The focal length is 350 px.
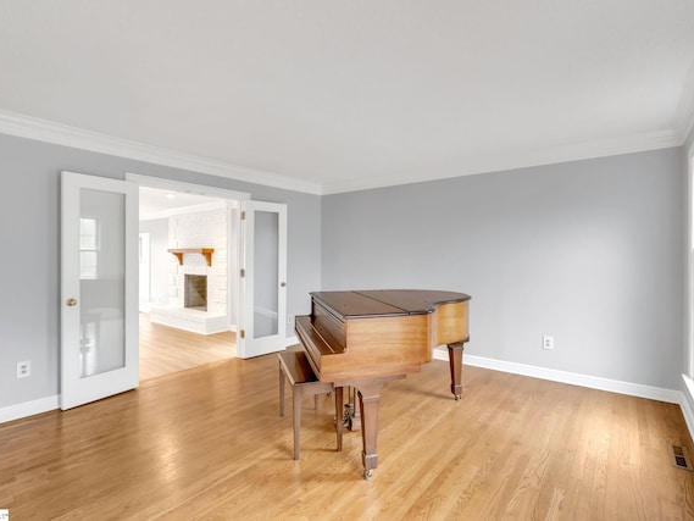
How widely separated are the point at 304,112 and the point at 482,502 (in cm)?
286

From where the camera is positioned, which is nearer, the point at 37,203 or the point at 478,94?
the point at 478,94

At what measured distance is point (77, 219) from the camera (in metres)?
3.22

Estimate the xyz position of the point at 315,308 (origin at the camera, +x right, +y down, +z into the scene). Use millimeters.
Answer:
(-275, 421, 3119)

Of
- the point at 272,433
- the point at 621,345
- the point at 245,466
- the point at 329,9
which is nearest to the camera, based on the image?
the point at 329,9

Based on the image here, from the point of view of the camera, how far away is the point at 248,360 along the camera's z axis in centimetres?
461

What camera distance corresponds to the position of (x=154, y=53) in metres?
1.99

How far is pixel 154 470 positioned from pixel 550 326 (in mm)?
3688

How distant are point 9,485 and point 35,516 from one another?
0.47 meters

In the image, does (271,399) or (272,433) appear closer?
(272,433)

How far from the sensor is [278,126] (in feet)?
10.1

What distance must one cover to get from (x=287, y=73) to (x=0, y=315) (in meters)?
2.98

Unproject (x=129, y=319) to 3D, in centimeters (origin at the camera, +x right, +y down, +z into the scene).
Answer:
(-217, 59, 362)

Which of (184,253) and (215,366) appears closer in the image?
(215,366)

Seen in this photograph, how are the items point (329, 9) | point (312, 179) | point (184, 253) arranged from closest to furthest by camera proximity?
point (329, 9)
point (312, 179)
point (184, 253)

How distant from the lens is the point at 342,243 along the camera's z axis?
547 cm

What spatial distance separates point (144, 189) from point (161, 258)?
3.32 m

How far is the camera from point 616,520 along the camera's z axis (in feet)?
5.59

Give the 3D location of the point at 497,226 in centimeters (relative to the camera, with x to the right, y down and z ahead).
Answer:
(174, -40, 398)

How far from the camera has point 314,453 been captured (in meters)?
2.37

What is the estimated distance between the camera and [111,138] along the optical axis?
134 inches

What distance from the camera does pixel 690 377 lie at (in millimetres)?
2642

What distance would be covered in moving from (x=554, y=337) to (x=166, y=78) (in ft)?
13.4
